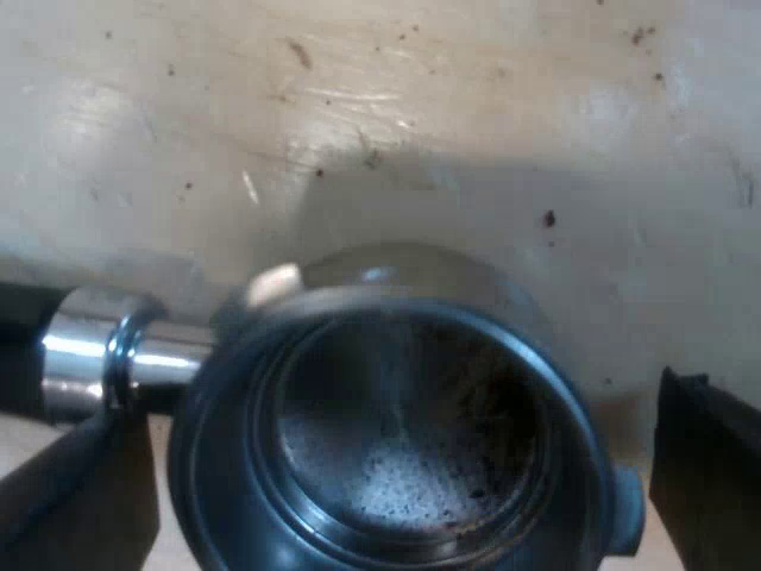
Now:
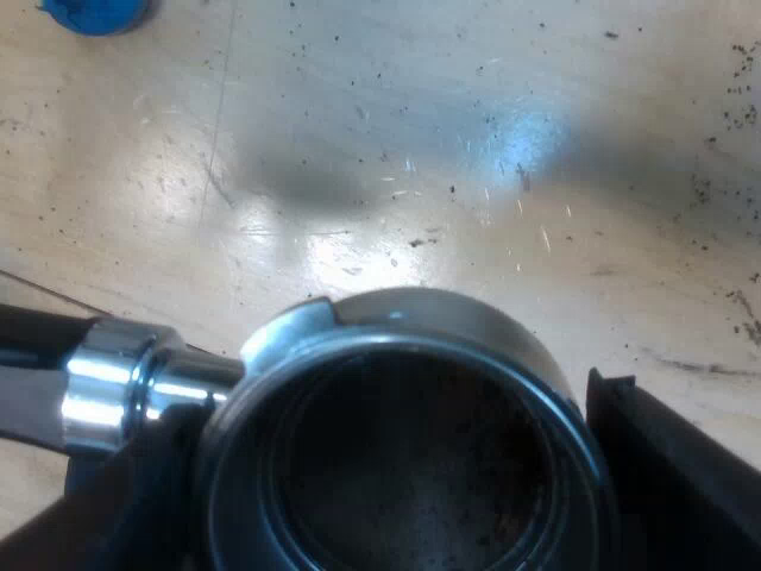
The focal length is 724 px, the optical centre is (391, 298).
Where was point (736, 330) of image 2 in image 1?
out of view
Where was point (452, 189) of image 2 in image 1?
[551, 217]
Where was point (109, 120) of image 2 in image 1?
out of view
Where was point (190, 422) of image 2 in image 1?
on the gripper
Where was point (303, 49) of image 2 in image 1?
out of view
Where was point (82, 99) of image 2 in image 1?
out of view
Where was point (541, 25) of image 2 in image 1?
out of view
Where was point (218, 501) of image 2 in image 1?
on the gripper
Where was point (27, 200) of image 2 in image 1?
out of view
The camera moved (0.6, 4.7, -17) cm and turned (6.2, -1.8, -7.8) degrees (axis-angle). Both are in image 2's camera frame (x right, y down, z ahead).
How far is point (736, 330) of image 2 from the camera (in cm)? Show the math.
Match in image 1: out of view, so can't triangulate
Depth ≈ 27.2 cm
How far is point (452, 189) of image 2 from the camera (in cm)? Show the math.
Match in image 1: (551, 217)
Lens distortion: small
Corrected for the turn = (551, 217) rotated by (-6.2, 1.8, 7.8) degrees = (578, 319)
Disparity in y = 319 - 189 = 130 px
Pixels from centre = 319 - 298 = 21 px
Depth = (focal length · move down - pixels from centre · move ahead) / disparity = (724 · 4.7 - 21 · (-17)) / 130 = (3402.8 - (-357)) / 130 = 3759.8 / 130 = 28.9 cm
